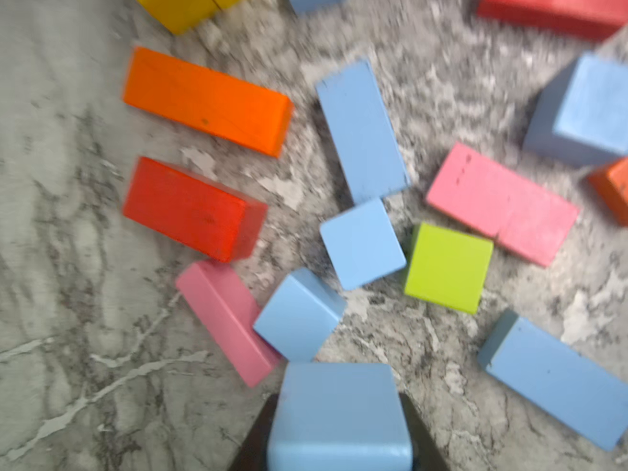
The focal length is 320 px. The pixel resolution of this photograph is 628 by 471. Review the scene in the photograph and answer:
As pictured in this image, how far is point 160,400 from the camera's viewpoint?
0.188 meters

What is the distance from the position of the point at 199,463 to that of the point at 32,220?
16.2 centimetres

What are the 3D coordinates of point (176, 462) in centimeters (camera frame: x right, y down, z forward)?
(-7.6, 11.9, 18.8)

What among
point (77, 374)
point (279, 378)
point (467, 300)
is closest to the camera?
point (467, 300)

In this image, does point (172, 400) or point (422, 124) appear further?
point (172, 400)

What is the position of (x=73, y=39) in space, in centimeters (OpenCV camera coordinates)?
(-13.4, -10.3, 18.6)

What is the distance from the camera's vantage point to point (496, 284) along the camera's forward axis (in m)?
0.148

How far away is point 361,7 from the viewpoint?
15.3 centimetres

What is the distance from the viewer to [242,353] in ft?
0.481

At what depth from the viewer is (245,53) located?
166mm

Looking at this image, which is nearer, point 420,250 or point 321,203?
point 420,250

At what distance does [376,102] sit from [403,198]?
1.75 inches

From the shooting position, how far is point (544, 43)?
138mm

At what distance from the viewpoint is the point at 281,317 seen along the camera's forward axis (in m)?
0.140

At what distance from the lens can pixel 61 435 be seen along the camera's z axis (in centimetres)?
20.3

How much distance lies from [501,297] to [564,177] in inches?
2.29

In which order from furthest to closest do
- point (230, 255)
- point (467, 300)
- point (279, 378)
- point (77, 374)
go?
point (77, 374) > point (279, 378) > point (230, 255) > point (467, 300)

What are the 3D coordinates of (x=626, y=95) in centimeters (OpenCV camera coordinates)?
(11.4, -4.8, 11.0)

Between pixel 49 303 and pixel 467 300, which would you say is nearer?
pixel 467 300

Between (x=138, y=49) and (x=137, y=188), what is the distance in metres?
0.067

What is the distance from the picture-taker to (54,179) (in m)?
0.194

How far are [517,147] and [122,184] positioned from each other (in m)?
0.205

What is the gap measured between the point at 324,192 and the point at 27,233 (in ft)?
0.586
